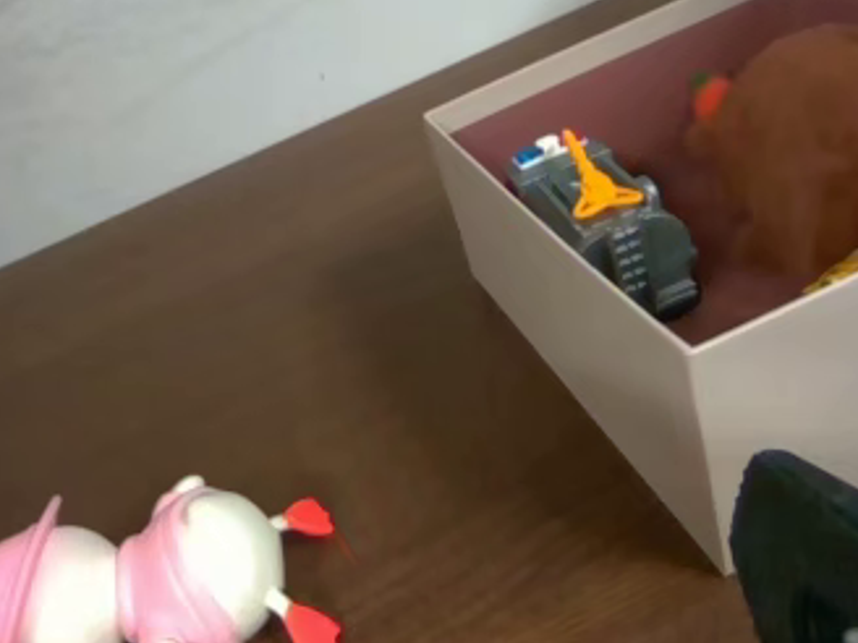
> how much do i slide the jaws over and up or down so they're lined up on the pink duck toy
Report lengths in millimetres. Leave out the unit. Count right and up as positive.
(-52, -159)
